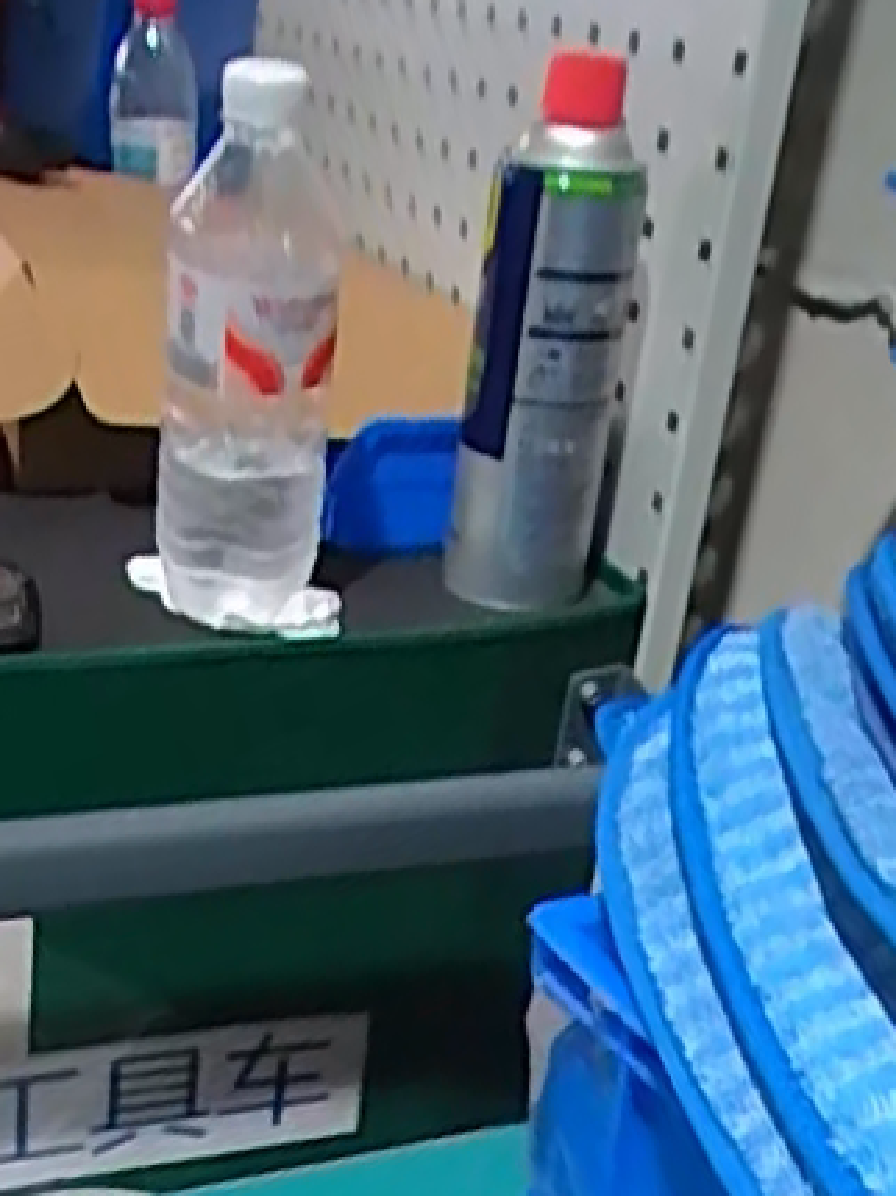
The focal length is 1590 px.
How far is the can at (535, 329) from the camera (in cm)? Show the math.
Opposite edges: (588, 49), (510, 610)
Real size ≈ 24.9 cm
Size in the image = √((588 - 510)² + (610 - 49)²) = 566 px
Depth = focal length · real size / size in the image = 1590 · 24.9 / 566 = 69.9 cm
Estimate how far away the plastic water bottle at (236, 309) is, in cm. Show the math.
Opposite edges: (240, 58), (240, 634)
Real size ≈ 23.4 cm
Size in the image = 634 - 58 = 576 px
Depth = focal length · real size / size in the image = 1590 · 23.4 / 576 = 64.6 cm
